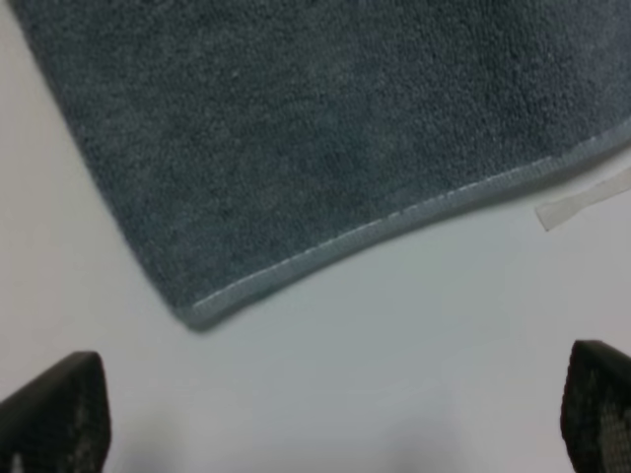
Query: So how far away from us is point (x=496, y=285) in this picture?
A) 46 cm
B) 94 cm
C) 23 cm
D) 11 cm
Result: C)
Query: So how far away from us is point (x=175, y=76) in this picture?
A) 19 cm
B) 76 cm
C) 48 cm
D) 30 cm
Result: A)
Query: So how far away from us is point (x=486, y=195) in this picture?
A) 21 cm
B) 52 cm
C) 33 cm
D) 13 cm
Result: A)
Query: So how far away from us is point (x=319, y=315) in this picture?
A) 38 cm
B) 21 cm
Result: B)
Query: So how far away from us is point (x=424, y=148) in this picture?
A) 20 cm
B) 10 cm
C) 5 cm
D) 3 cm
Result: A)
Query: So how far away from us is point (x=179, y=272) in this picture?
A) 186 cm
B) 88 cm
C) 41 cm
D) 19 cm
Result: D)
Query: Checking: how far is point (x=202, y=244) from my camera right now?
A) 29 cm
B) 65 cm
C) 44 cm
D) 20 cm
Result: D)
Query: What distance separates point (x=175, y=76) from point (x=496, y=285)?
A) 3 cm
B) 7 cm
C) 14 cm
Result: C)
